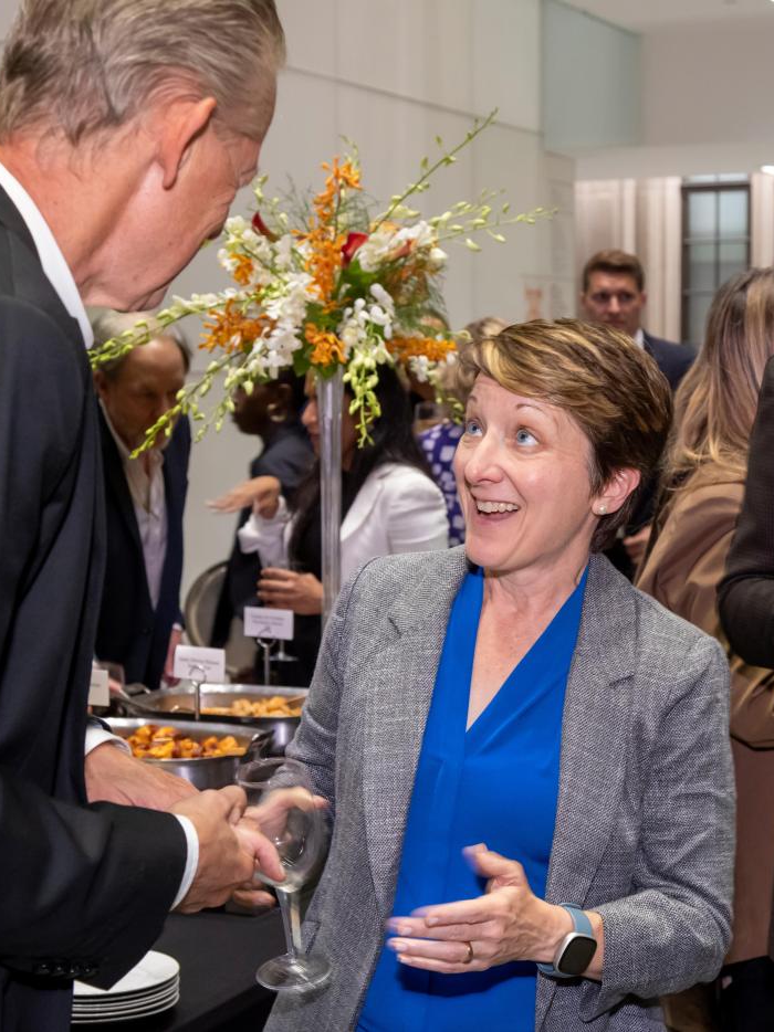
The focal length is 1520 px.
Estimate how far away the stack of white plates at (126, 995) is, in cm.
192.9
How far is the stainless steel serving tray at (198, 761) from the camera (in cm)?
268.8
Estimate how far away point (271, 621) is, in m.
3.600
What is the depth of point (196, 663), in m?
3.412
